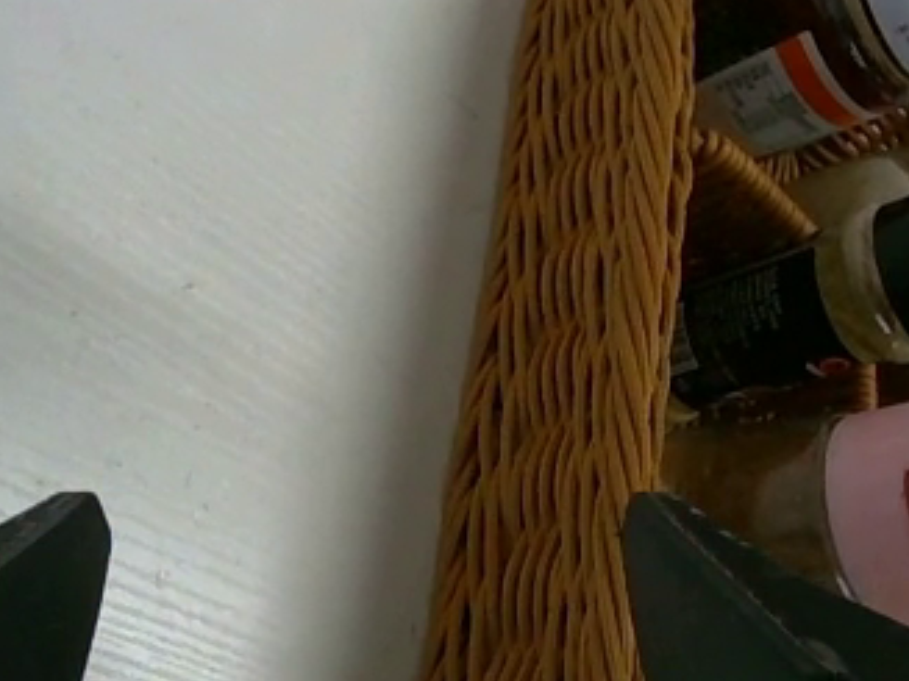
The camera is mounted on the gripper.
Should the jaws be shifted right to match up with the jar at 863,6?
yes
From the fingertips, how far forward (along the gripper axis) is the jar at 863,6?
around 0.177 m
